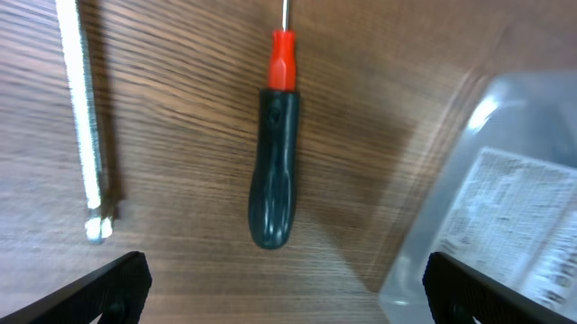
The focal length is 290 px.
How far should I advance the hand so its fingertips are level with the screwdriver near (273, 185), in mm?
43 mm
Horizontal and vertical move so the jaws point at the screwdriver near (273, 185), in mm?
6 mm left, 5 mm up
